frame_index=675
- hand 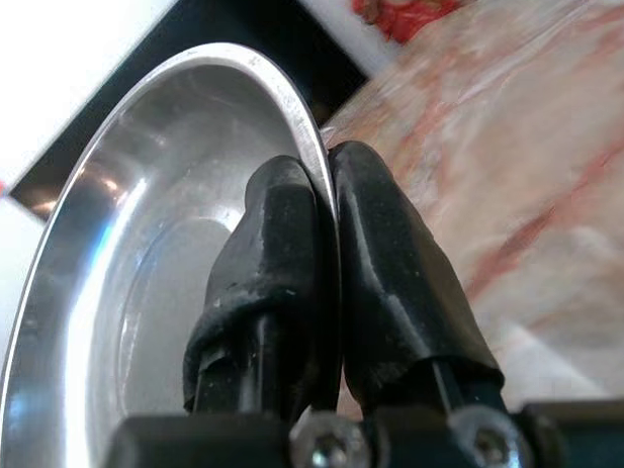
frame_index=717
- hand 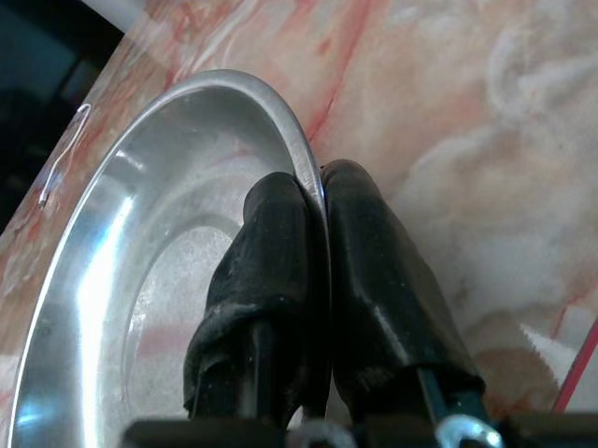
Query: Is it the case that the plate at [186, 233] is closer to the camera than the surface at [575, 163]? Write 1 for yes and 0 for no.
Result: 0
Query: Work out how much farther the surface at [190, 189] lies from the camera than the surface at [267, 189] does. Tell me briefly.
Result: 9.9 centimeters farther.
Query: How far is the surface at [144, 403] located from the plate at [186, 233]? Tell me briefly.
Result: Looks like 7.7 centimeters.
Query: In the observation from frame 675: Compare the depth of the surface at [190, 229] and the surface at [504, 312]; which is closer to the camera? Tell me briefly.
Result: The surface at [190, 229], by the look of it.
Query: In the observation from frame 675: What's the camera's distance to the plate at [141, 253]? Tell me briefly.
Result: It's 19.5 centimeters away.
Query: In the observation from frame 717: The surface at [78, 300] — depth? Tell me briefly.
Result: The camera is 19.6 centimeters from the surface at [78, 300].
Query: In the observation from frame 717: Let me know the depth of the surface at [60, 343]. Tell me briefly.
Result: 18.7 centimeters, roughly.
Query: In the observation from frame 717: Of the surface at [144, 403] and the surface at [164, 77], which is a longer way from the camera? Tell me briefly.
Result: The surface at [164, 77] is the farther one.
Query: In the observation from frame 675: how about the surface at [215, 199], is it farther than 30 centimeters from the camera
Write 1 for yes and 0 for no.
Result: 0
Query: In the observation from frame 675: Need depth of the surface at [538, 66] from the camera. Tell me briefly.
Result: Roughly 35.9 centimeters from the viewpoint.
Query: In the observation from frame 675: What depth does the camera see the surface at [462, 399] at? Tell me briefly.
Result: I'd estimate 6.5 centimeters.
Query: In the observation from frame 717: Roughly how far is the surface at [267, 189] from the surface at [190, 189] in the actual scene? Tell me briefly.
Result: Roughly 10.9 centimeters in a straight line.
